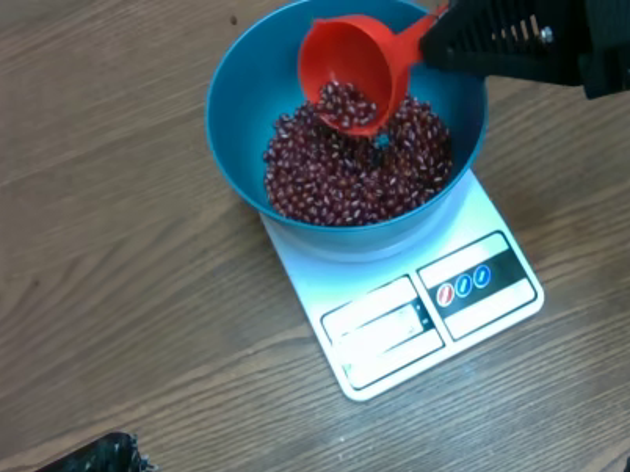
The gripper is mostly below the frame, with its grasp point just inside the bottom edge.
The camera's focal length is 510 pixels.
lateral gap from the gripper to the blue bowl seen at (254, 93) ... left by 91mm
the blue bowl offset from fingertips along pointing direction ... 291mm
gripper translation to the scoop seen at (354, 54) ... left by 20mm, up by 63mm, forward by 241mm
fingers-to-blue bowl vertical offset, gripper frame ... up by 37mm
